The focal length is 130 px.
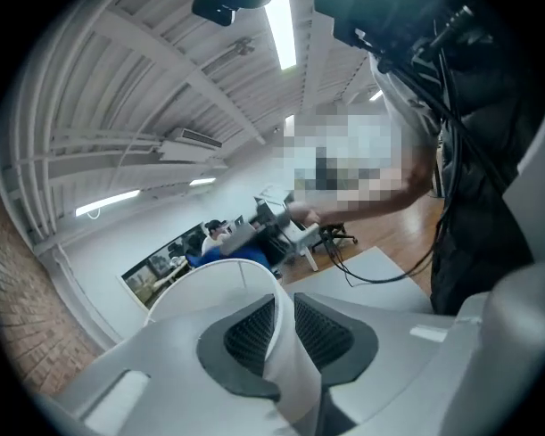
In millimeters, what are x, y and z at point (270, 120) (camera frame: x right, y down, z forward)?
(-84, -2958, 3616)

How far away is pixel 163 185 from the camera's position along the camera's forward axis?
3.408 metres

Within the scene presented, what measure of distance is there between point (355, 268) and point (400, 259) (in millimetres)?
1121

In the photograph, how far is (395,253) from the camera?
1.092 metres

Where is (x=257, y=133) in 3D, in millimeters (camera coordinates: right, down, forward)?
(-467, -2504, 3628)

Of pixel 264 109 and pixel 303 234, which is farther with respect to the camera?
pixel 264 109

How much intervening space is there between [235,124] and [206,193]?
325.3 centimetres

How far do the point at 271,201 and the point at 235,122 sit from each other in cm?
357.8

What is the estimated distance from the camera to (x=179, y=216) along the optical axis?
166.84 inches

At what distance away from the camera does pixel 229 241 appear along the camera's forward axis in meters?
0.232

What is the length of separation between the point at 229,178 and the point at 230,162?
2.014ft

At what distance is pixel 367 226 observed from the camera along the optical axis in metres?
1.775

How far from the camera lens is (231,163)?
15.998 feet

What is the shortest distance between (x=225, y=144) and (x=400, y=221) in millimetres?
4527

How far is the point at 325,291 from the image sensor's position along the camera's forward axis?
446 millimetres

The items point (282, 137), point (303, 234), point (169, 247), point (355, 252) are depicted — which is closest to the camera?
point (303, 234)

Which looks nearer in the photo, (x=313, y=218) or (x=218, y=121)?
(x=313, y=218)

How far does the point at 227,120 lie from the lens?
2.650m

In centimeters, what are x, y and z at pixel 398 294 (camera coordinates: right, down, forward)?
(37.0, 22.6, 26.9)

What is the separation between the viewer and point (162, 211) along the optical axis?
12.149 feet

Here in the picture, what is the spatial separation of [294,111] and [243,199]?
3.557m

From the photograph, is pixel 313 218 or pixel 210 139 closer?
pixel 313 218

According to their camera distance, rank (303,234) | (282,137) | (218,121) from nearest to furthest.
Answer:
(303,234) → (218,121) → (282,137)
